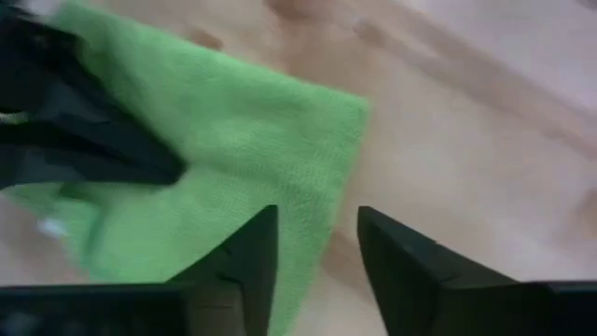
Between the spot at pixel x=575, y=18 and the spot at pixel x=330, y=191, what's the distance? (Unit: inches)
Around 5.0 inches.
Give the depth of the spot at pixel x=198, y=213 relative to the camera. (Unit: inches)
Around 5.5 inches.
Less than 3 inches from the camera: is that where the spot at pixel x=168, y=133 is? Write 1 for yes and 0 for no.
0
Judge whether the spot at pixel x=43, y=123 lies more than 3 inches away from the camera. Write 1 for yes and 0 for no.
1
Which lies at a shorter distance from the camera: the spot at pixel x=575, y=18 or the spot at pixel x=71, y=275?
The spot at pixel x=575, y=18.
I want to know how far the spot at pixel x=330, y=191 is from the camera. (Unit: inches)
Around 5.4 inches.
